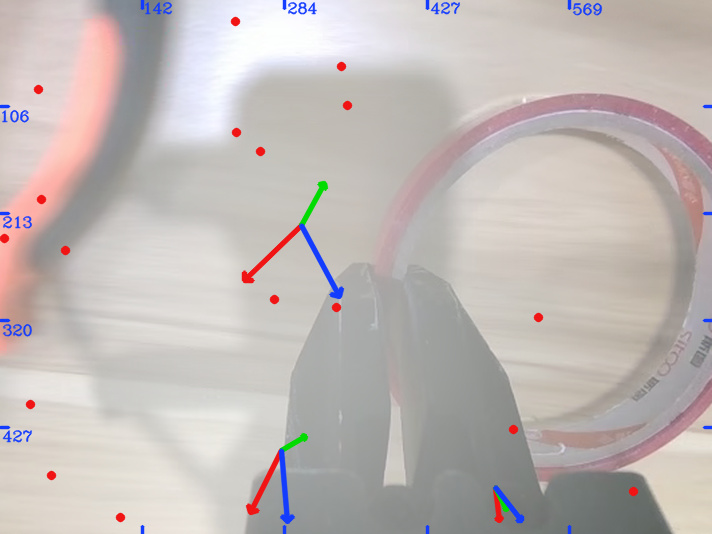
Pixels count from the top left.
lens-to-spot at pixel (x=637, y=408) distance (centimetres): 14.6
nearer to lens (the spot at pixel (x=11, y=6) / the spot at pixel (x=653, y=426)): spot at pixel (x=11, y=6)
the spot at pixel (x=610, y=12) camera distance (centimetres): 14.0
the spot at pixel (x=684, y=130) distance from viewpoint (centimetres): 12.7
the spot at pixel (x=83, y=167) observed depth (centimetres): 11.8
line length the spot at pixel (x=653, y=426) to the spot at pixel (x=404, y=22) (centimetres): 12.3
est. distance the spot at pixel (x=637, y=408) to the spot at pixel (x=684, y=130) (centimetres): 7.4
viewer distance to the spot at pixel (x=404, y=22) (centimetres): 13.4
